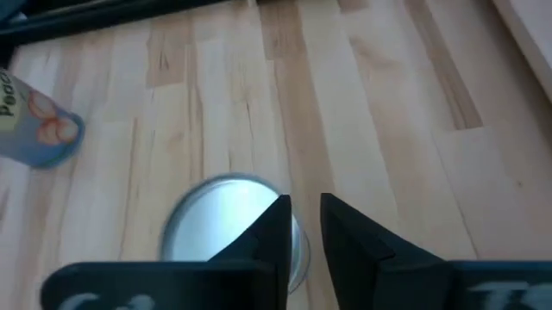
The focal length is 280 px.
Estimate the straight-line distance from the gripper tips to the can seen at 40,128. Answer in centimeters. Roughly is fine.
I'd put it at 26 cm.
